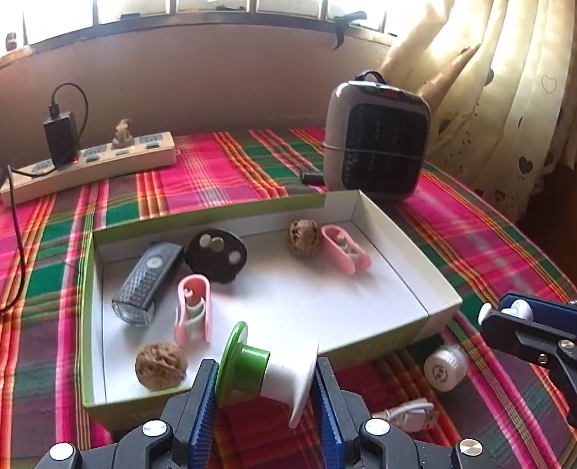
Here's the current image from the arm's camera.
[request] Which lies at a shorter distance from the camera: the spot at (397, 453) or the spot at (39, 101)?
[reply] the spot at (397, 453)
[request] How far off is the spot at (23, 264) from the spot at (408, 298)? Give it in centimeters.
[reply] around 30.2 cm
[request] Compared with the spot at (34, 365), is the spot at (23, 264) closer to the camera?
[reply] nope
[request] Please determine whether the spot at (441, 465) is closer to the camera than the spot at (424, 44).
[reply] yep
[request] Check whether the distance from the camera to the spot at (408, 298) exceeds 60 cm.
[reply] nope
